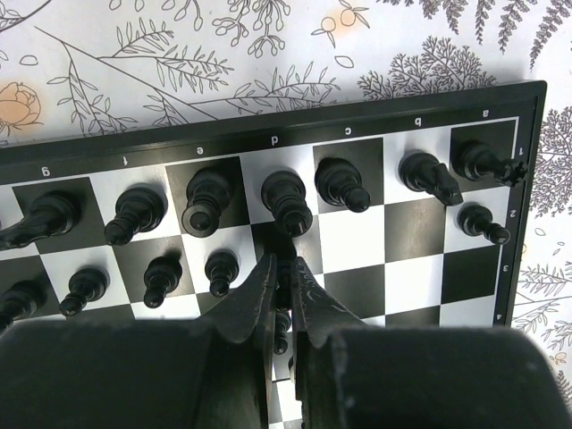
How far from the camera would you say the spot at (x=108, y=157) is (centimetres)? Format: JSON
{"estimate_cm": 14.3}
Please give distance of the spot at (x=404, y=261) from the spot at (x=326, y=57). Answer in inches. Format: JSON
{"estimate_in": 4.1}
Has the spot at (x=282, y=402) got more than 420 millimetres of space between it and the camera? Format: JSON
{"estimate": false}
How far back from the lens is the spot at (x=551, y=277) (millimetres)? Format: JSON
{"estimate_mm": 213}
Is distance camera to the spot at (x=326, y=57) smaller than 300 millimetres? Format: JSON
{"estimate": true}
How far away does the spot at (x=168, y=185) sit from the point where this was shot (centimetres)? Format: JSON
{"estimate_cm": 14.9}
